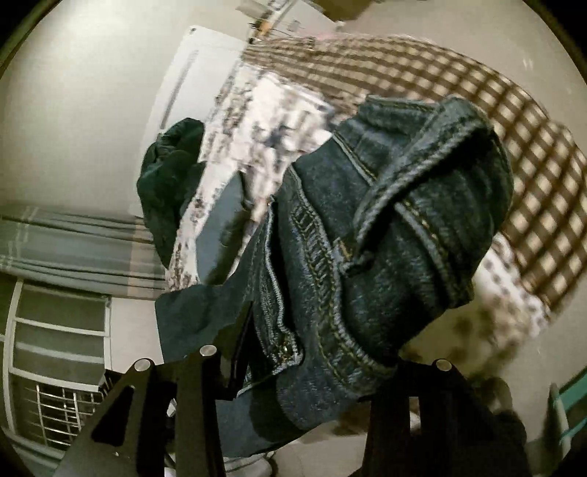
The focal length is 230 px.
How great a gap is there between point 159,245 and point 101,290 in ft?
2.471

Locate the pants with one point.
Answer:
(385,257)

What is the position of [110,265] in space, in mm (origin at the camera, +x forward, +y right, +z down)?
(1452, -1536, 150)

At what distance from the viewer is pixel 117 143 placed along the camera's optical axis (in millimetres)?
1251

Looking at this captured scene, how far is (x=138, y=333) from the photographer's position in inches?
51.98

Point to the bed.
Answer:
(513, 154)

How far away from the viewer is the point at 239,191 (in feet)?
1.411

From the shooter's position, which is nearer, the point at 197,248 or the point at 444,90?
the point at 444,90

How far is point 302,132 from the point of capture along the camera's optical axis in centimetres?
31.8

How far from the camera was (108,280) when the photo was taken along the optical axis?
1.356m

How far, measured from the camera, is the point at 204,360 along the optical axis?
72 mm

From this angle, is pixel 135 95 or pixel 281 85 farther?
pixel 135 95

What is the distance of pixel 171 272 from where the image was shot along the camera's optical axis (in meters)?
1.073

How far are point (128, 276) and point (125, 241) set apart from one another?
39.6 cm

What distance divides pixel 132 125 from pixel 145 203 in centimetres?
83.2

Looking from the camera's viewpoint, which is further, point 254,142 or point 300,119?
point 254,142

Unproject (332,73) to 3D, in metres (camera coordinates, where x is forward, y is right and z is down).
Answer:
(0.278, 0.065, -0.278)

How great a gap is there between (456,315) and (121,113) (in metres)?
2.026

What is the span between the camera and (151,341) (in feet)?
4.418
